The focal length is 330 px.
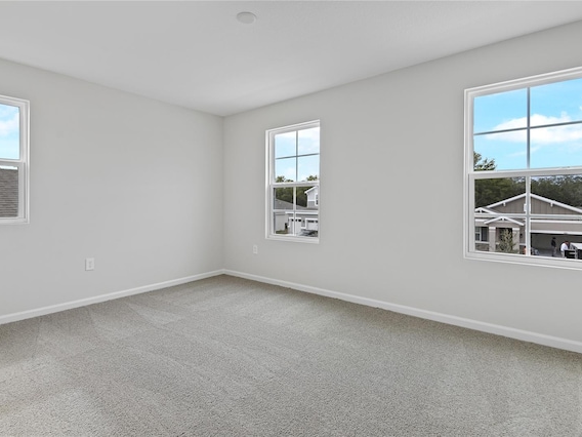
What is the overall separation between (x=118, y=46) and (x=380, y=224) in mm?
2991

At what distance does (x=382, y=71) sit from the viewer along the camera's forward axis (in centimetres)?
342

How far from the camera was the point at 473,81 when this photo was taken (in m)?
2.98

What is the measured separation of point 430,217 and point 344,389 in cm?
189

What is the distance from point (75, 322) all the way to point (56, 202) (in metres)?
1.25

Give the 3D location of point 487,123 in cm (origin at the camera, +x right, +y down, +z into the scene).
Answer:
(175, -85, 298)

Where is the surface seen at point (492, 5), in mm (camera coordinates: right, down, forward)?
(1403, -1483, 2322)

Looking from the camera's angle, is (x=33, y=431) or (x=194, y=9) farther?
(x=194, y=9)

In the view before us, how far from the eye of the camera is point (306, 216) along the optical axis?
14.2 feet

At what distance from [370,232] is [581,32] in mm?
2320

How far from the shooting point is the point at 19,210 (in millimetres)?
3166

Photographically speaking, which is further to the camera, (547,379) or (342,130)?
(342,130)

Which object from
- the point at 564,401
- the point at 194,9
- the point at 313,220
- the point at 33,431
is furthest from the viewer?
the point at 313,220

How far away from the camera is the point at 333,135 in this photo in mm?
3903

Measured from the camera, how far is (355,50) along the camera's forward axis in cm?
296

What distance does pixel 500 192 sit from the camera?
2.92 m

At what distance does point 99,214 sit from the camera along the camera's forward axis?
3.74 metres

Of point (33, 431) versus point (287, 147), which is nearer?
point (33, 431)

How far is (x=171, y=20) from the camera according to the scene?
243 centimetres

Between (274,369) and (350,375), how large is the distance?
1.72ft

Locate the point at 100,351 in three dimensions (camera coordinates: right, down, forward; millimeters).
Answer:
(-1466, 1022, 2508)

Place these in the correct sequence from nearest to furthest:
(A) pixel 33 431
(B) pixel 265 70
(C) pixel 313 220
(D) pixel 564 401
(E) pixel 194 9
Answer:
(A) pixel 33 431 < (D) pixel 564 401 < (E) pixel 194 9 < (B) pixel 265 70 < (C) pixel 313 220

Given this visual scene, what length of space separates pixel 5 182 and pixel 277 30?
2.89 metres
